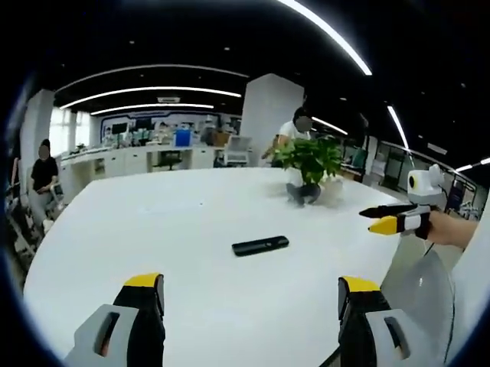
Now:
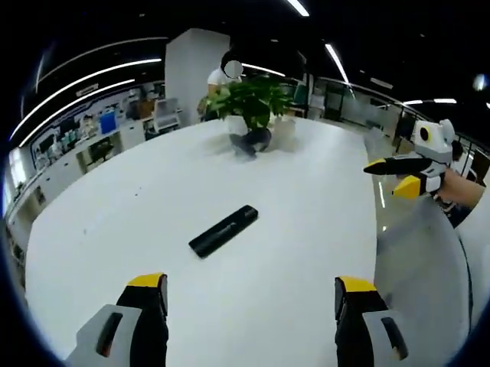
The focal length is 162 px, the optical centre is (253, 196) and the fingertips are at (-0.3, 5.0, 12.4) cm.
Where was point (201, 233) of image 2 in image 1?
[243, 242]
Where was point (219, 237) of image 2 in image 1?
[255, 249]
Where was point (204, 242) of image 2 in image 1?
[243, 248]
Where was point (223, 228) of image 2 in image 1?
[260, 244]
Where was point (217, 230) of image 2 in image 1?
[255, 244]
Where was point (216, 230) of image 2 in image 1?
[254, 243]
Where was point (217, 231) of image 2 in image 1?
[255, 244]
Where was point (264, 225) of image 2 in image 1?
[292, 252]
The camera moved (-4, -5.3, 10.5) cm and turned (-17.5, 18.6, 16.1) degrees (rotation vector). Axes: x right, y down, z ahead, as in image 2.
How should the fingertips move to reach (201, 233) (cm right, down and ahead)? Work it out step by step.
Same point in image 1: (243, 242)
Lens distortion: small
Corrected for the turn = (243, 242) rotated by (17.5, -18.6, -16.1) degrees = (196, 201)
Disparity in y = 201 − 233 = -32 px
Pixels from centre = 201 − 196 = 5 px
Depth = (focal length × move down − pixels from centre × move ahead) / disparity = (162 × (-5.3) − 5 × 10.5) / (-32) = (-858.6 − 52.5) / (-32) = -911.1 / (-32) = 28.5 cm
Right of the camera ≈ -9.6 cm
Down from the camera ≈ 6.9 cm
From the fingertips = (right, down, depth) − fingertips = (-9.6, 6.9, 28.5) − (-0.3, 5.0, 12.4) = (-9.3, 1.9, 16.1) cm
Between the fingers? no
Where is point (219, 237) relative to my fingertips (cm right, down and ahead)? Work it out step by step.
Same point in image 1: (255, 249)
Lens distortion: small
Corrected for the turn = (255, 249) rotated by (17.5, -18.6, -16.1) degrees = (210, 204)
Disparity in y = 204 − 237 = -33 px
Pixels from centre = 204 − 196 = 8 px
Depth = (focal length × move down − pixels from centre × move ahead) / disparity = (162 × (-5.3) − 8 × 10.5) / (-33) = (-858.6 − 84) / (-33) = -942.6 / (-33) = 28.6 cm
Right of the camera ≈ -6.2 cm
Down from the camera ≈ 7.5 cm
From the fingertips = (right, down, depth) − fingertips = (-6.2, 7.5, 28.6) − (-0.3, 5.0, 12.4) = (-5.9, 2.5, 16.2) cm
Between the fingers? no
